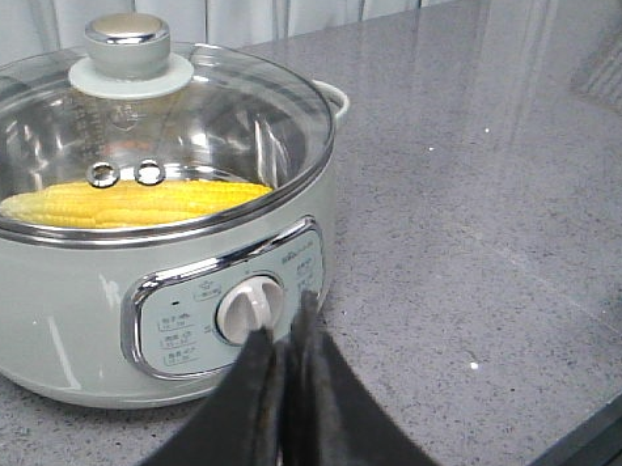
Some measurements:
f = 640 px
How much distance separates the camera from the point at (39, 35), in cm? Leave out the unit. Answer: 71.0
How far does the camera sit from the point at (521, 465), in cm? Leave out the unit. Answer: 35.7
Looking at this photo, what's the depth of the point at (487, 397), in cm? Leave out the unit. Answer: 39.5
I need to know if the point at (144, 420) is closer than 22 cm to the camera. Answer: no
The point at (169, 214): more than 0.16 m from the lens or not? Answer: yes
